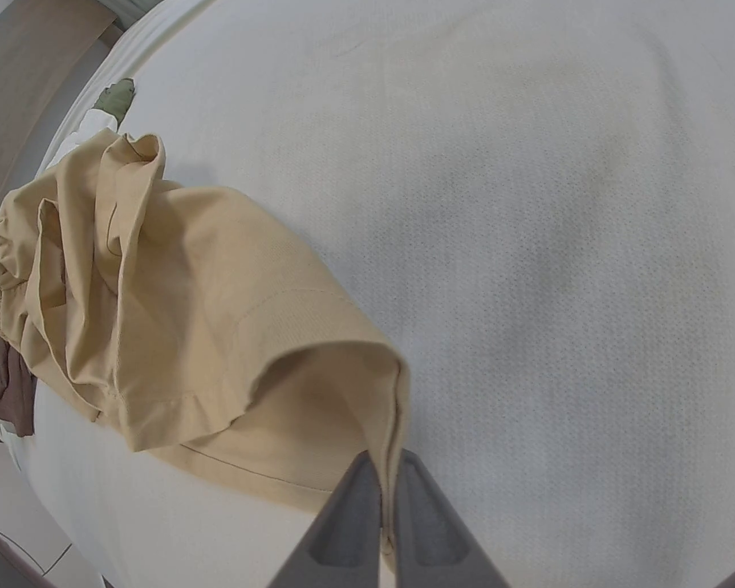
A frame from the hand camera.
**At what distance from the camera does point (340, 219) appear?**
135 mm

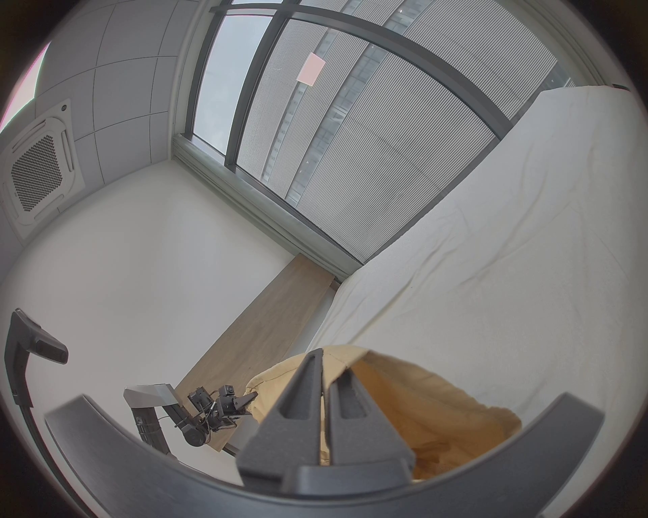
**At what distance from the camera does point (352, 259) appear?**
1398 mm

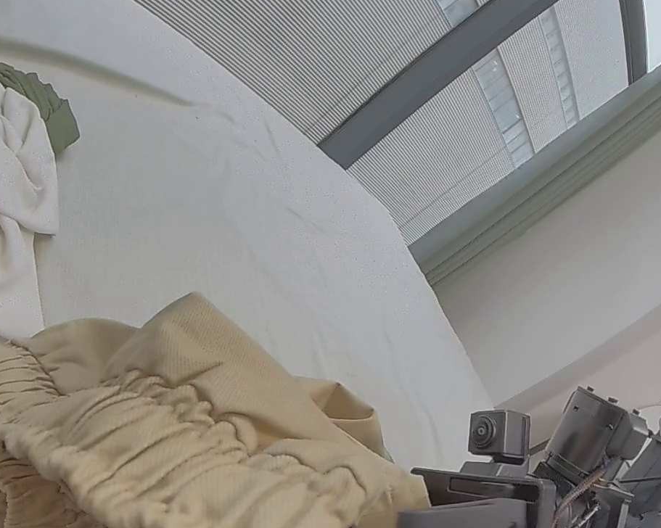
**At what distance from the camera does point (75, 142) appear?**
299 mm

